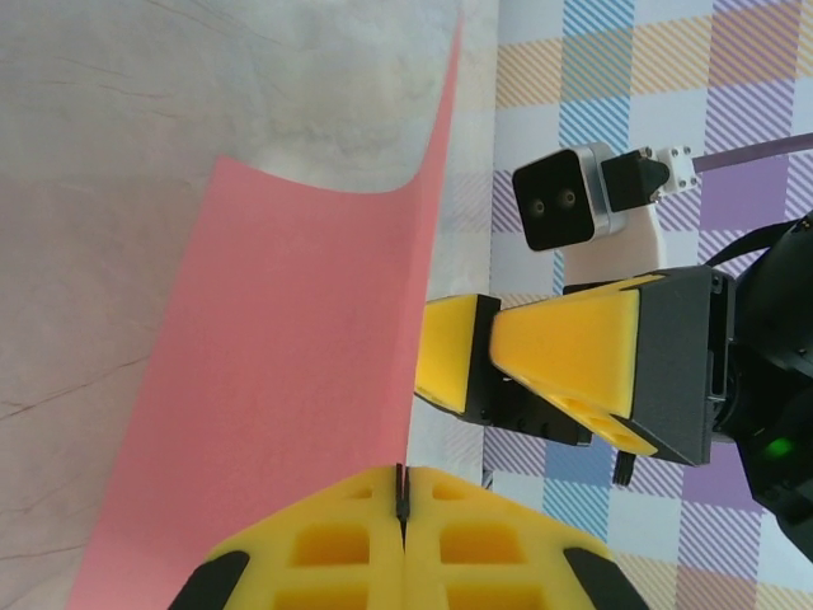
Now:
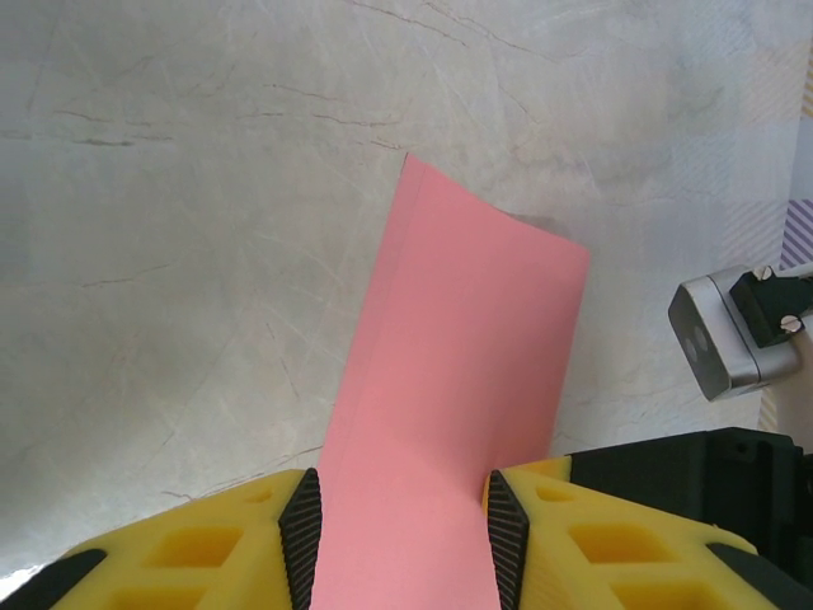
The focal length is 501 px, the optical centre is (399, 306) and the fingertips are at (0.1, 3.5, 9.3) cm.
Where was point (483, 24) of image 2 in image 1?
[236, 18]
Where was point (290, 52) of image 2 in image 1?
[73, 31]
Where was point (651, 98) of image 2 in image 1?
[379, 85]
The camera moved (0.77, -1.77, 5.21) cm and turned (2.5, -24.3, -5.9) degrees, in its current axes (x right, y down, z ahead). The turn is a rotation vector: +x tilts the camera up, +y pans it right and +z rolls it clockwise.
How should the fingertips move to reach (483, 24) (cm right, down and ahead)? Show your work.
Match in image 1: (236, 18)
Lens distortion: small
Corrected for the turn = (236, 18) rotated by (-2.5, 24.3, 5.9) degrees = (482, 51)
Shift in y = 51 - 24 = 27 px
Pixels from centre = 51 - 306 = -255 px
Depth = (focal length * move down - pixels from centre * move ahead) / shift = (501 * (-1.77) - (-255) * 5.21) / 27 = (-886.77 - (-1328.55)) / 27 = 441.78 / 27 = 16.4 cm
Right of the camera = (x - centre x) * depth / focal length = (483 - 399) * 16.4 / 501 = 2.7 cm
Down from the camera = (y - centre y) * depth / focal length = (24 - 306) * 16.4 / 501 = -9.2 cm
From the fingertips = (right, down, depth) - fingertips = (2.7, -9.2, 16.4) - (0.1, 3.5, 9.3) = (2.6, -12.7, 7.1) cm
Would the fingertips close on that exact spot? no
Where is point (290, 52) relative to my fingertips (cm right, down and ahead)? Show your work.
Match in image 1: (73, 31)
Lens distortion: small
Corrected for the turn = (73, 31) rotated by (-2.5, 24.3, 5.9) degrees = (348, 78)
Shift in x = 348 - 290 = 58 px
Pixels from centre = 348 - 399 = -51 px
Depth = (focal length * move right - pixels from centre * move ahead) / shift = (501 * 0.77 - (-51) * 5.21) / 58 = (385.77 - (-265.71)) / 58 = 651.48 / 58 = 11.2 cm
Right of the camera = (x - centre x) * depth / focal length = (290 - 399) * 11.2 / 501 = -2.4 cm
Down from the camera = (y - centre y) * depth / focal length = (52 - 306) * 11.2 / 501 = -5.7 cm
From the fingertips = (right, down, depth) - fingertips = (-2.4, -5.7, 11.2) - (0.1, 3.5, 9.3) = (-2.5, -9.2, 1.9) cm
Would the fingertips close on that exact spot? no
